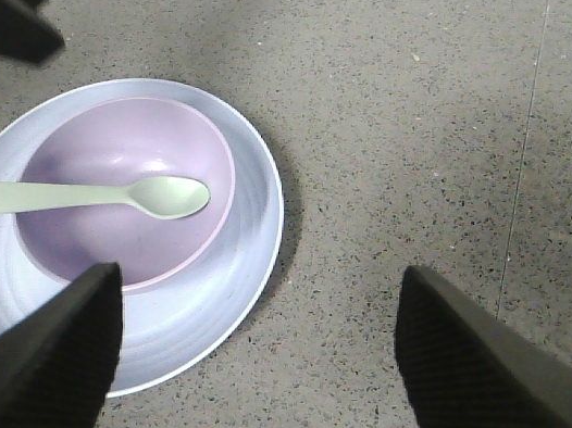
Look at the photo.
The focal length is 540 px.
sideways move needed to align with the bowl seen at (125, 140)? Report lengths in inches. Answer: My estimate is 3.8 in left.
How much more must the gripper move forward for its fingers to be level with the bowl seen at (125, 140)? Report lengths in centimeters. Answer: Around 26.4 cm to go.
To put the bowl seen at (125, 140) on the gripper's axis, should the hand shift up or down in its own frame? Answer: It's down.
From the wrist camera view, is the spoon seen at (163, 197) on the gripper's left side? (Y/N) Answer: Y
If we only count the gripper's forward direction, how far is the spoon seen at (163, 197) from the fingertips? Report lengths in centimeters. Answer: 23.2 cm from the fingertips.
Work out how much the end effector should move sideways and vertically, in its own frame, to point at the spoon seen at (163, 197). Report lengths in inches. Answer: You'd move 2.6 in left and 3.0 in down.
